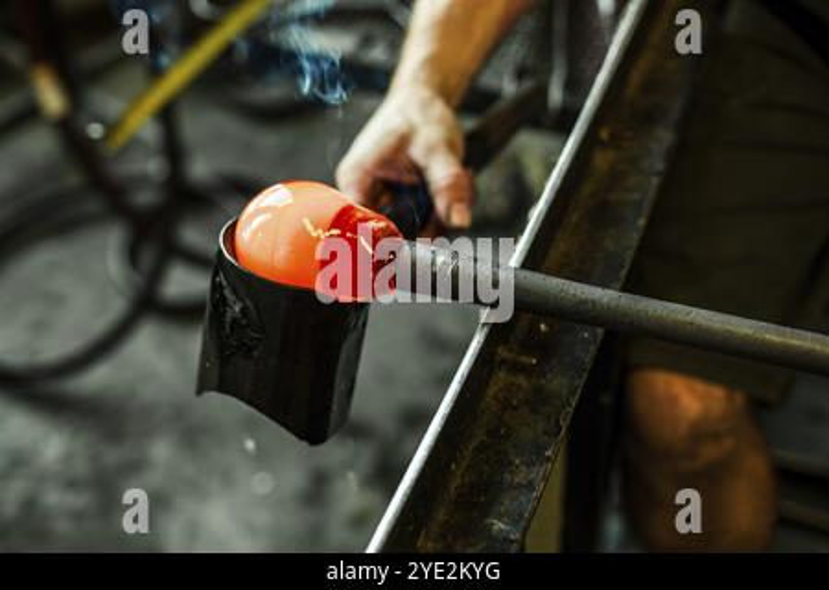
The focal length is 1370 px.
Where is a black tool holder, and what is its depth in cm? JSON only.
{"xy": [308, 330], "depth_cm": 85.2}
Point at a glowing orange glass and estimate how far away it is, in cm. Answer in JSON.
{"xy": [303, 231], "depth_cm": 83.0}
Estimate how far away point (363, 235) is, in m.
0.834
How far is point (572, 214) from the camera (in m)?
0.998
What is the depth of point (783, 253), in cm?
127.2
